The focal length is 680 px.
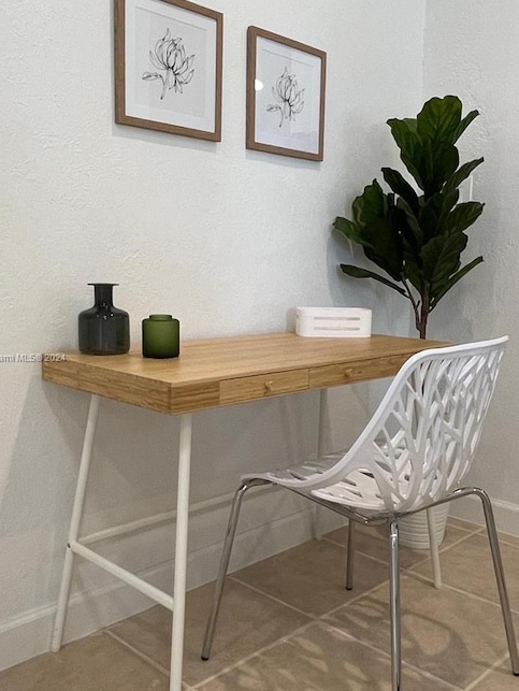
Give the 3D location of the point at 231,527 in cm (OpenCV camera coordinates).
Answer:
(-6, 41, 153)

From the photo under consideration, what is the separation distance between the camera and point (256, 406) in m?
2.08

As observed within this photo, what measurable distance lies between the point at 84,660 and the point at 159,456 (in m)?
0.52

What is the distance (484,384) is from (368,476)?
0.38 m

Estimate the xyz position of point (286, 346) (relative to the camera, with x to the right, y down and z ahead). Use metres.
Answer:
(0.07, 0.00, 1.74)

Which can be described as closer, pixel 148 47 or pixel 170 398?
pixel 170 398

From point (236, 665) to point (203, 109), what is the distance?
137cm

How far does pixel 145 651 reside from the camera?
5.32 feet

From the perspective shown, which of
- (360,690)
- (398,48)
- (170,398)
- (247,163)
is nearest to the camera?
(170,398)

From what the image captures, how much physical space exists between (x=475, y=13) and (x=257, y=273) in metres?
1.22

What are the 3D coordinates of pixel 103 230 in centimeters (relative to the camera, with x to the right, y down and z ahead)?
(-37, -27, 163)

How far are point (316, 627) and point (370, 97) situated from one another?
5.48ft

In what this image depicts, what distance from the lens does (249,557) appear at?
2102mm

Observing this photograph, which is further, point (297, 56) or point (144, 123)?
point (297, 56)

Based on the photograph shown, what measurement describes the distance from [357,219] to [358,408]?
67 cm

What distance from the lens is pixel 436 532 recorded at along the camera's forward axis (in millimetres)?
2164

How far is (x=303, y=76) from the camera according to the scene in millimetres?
2053

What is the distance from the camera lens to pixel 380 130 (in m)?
2.36

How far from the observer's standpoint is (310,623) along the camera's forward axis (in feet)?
5.77

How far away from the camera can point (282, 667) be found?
1.56 meters

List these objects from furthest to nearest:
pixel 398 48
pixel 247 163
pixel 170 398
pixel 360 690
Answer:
1. pixel 398 48
2. pixel 247 163
3. pixel 360 690
4. pixel 170 398

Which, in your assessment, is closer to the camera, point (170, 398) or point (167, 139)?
point (170, 398)

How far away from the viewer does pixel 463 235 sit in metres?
2.12
